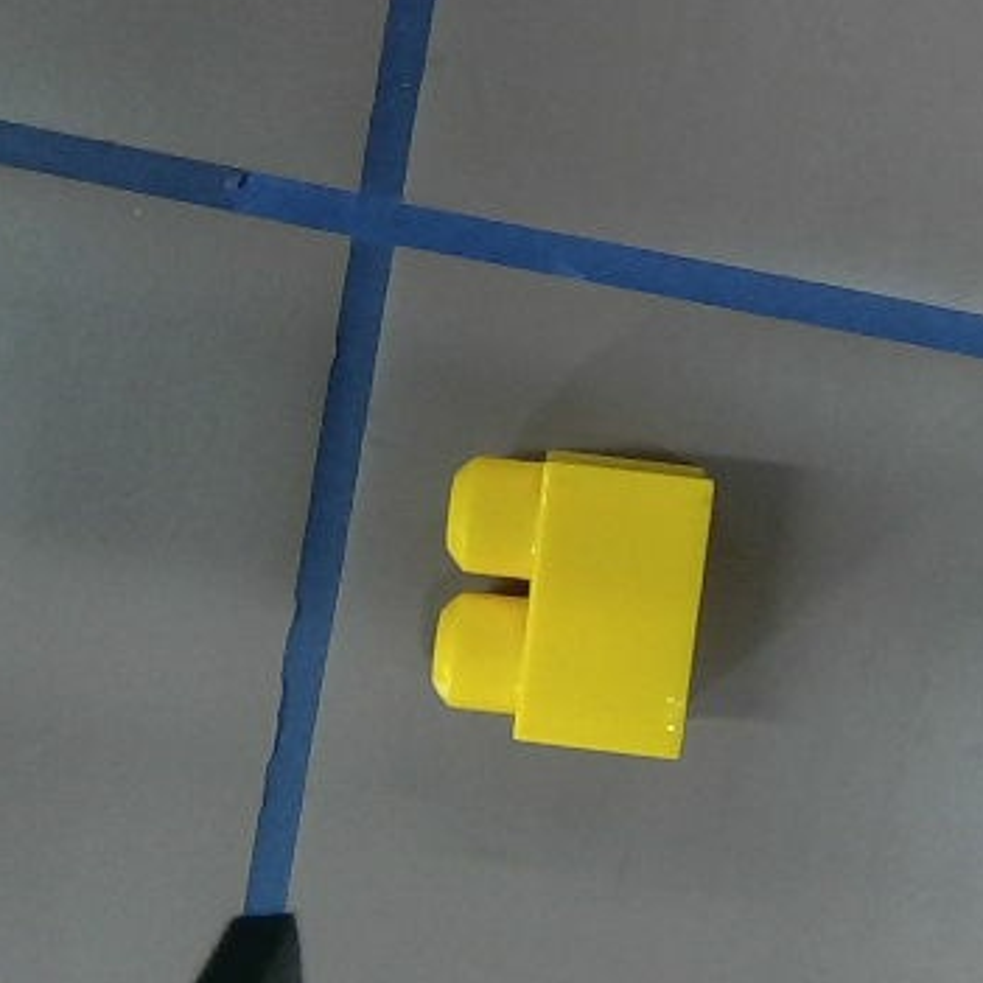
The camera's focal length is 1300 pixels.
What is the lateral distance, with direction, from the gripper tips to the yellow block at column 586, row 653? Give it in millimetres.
Left by 17 mm
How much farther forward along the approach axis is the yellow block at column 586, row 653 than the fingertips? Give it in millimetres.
Roughly 122 mm
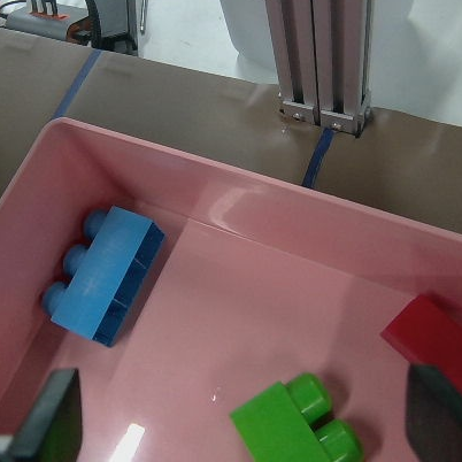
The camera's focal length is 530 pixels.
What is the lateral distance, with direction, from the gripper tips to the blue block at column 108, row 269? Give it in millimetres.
Left by 79 mm
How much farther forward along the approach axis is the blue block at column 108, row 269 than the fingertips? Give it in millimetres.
Roughly 222 mm
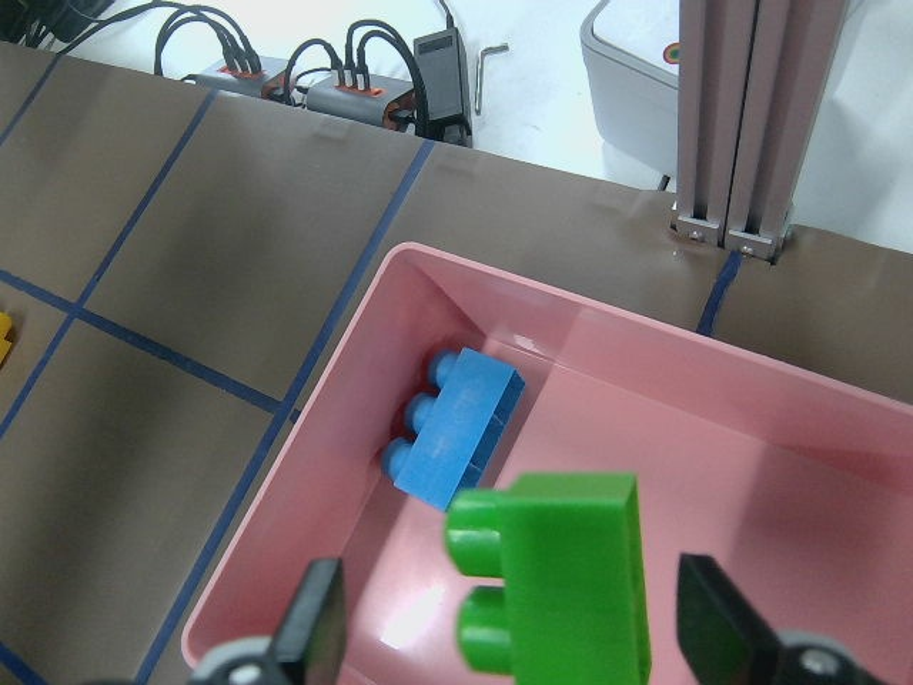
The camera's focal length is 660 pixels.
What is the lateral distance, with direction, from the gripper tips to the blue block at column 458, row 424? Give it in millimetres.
Left by 13 mm
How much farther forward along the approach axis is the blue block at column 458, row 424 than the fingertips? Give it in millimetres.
Roughly 234 mm
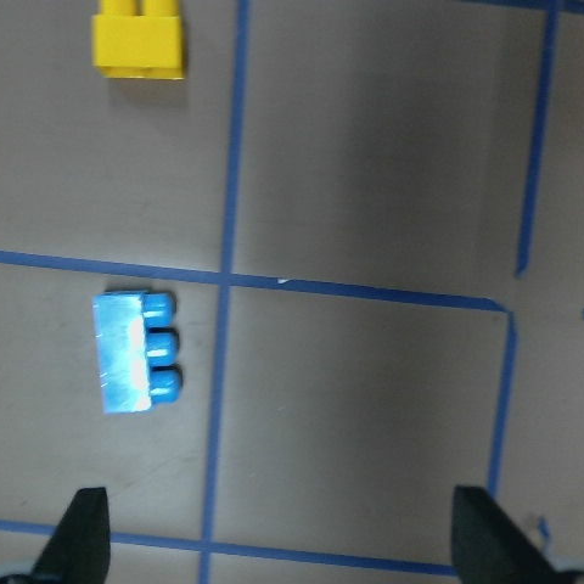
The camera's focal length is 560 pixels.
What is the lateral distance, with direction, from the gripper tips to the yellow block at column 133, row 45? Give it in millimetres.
Left by 93 mm
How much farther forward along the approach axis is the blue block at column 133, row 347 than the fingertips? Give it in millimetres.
Roughly 279 mm
